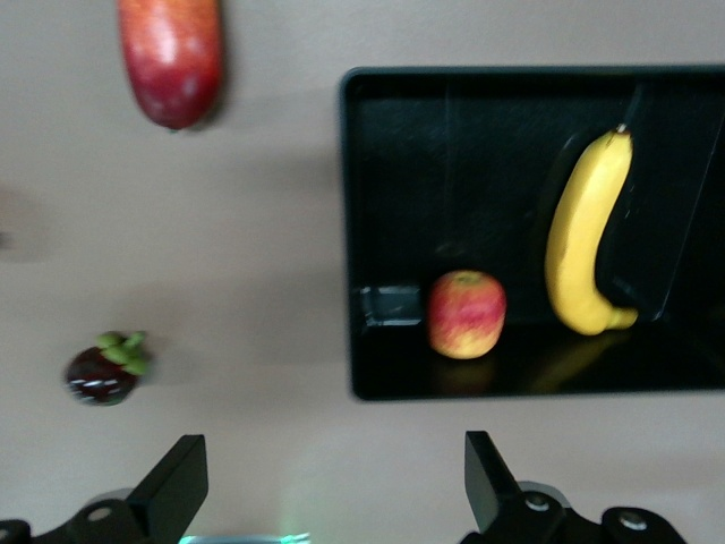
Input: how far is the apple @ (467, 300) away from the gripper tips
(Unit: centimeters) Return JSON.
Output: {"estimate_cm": 22.4}
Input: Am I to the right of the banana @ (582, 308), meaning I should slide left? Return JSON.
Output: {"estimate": false}
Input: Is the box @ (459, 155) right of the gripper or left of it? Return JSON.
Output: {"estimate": "right"}
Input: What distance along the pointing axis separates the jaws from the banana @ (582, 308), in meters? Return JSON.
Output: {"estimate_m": 0.231}
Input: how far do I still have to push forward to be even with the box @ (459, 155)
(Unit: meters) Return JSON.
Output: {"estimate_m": 0.214}
